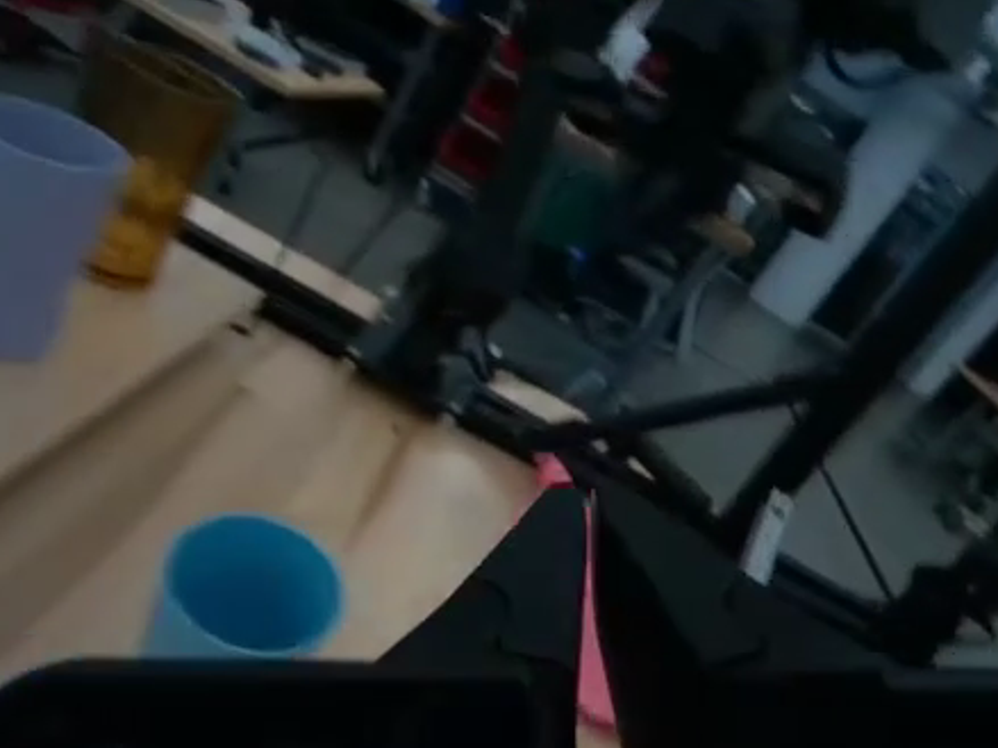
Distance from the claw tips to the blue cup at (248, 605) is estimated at 29cm.
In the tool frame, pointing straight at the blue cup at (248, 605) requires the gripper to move down.
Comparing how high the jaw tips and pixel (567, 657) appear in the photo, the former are higher.
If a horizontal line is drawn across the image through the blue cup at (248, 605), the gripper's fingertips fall above it.
